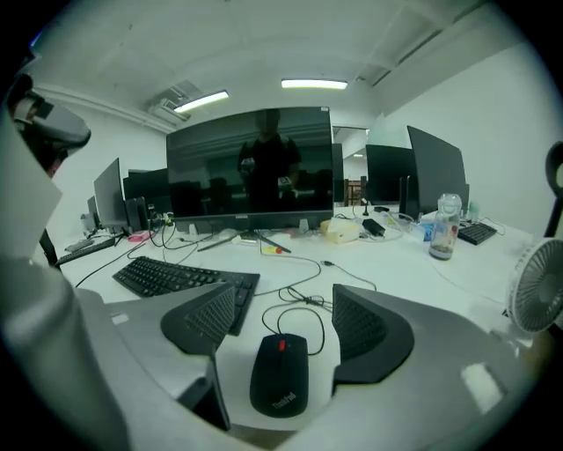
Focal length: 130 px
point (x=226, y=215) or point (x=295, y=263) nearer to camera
Point (x=295, y=263)

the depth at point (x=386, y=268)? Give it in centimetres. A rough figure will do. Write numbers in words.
Twenty-seven centimetres

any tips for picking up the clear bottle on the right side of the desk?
Grip it gently around the body and keep it upright so it doesn't tip or spill.

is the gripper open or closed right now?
open

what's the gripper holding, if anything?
nothing, jaws look empty

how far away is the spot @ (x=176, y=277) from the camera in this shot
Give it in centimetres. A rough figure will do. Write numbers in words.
Twenty-three centimetres

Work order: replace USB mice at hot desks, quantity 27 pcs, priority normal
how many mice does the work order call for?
27 pcs

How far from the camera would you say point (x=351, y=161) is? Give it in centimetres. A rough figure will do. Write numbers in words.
Two hundred seventy-six centimetres

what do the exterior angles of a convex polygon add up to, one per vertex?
They always add up to 360 degrees, no matter how many sides it has.

